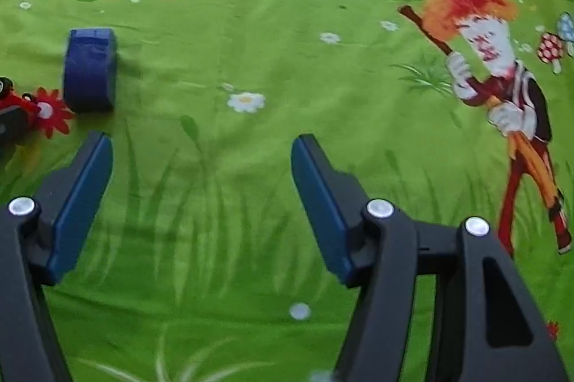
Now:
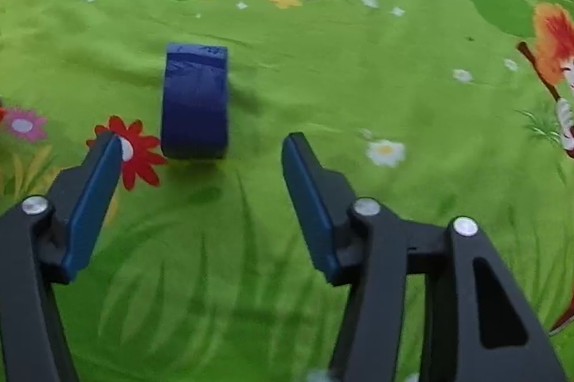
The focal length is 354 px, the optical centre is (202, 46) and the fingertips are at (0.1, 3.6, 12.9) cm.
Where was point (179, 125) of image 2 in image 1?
[75, 88]
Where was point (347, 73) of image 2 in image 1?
[214, 42]
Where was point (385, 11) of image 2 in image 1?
out of view
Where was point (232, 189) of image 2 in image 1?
[120, 133]
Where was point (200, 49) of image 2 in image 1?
[91, 33]
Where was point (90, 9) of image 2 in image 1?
[25, 14]
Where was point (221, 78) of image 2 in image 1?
[104, 52]
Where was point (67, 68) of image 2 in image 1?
[7, 58]
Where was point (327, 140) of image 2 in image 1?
[195, 93]
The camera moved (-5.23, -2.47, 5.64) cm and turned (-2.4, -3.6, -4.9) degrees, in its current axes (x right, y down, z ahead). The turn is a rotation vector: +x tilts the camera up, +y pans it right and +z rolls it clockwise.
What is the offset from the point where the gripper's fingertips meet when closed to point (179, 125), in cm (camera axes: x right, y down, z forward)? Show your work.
In image 1: (75, 88)
Lens distortion: too large to triangulate
Depth ~ 14.1 cm
Right of the camera = (x - centre x) * depth / focal length = (179 - 202) * 14.1 / 354 = -0.9 cm
Down from the camera = (y - centre y) * depth / focal length = (125 - 46) * 14.1 / 354 = 3.1 cm
From the fingertips = (right, down, depth) - fingertips = (-0.9, 3.1, 14.1) - (0.1, 3.6, 12.9) = (-1.0, -0.5, 1.2) cm
Would closing now pinch that exact spot? maybe
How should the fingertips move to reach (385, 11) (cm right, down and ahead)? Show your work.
In image 1: out of view, so can't triangulate
Depth ~ 19.4 cm
Right of the camera ~ 11.1 cm
Down from the camera ~ -2.1 cm
From the fingertips = (right, down, depth) - fingertips = (11.1, -2.1, 19.4) - (0.1, 3.6, 12.9) = (11.0, -5.7, 6.5) cm
Would closing now pinch that exact spot? no
